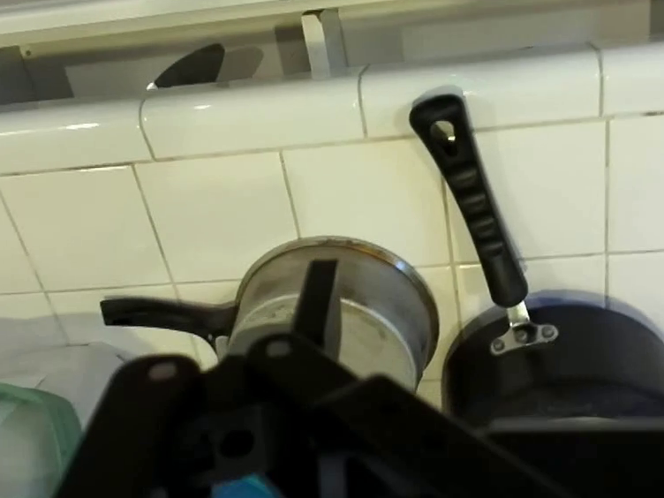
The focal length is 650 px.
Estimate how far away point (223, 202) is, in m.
0.48
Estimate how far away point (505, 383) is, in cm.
43.9
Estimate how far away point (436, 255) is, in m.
0.48
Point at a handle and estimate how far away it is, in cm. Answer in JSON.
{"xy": [437, 118], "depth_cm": 41.5}
